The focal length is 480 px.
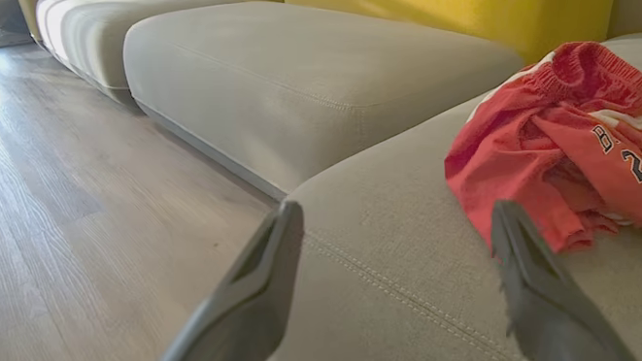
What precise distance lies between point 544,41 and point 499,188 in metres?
0.80

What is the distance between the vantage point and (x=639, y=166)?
0.32 meters

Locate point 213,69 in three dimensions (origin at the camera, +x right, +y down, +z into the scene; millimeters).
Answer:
(-241, -254, 1130)

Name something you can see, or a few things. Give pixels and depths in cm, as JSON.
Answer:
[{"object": "clothing", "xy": [569, 143], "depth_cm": 34.6}]

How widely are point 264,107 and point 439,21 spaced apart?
1.866 feet

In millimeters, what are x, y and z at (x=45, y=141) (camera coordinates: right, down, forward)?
(-871, -129, 1677)

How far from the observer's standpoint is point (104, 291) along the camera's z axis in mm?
974

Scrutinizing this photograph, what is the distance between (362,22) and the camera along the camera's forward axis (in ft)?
3.96

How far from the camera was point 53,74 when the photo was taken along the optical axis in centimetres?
240.1

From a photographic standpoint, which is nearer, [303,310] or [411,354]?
[411,354]

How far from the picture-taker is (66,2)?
208.4 cm

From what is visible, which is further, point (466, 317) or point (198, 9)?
point (198, 9)

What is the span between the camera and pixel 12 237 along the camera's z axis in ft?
3.89

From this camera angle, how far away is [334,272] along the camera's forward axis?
17.76 inches

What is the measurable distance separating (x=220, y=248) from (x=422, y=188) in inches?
25.83

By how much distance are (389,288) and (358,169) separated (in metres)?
0.18

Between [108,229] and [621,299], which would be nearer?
[621,299]

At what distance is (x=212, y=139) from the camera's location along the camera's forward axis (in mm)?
1207
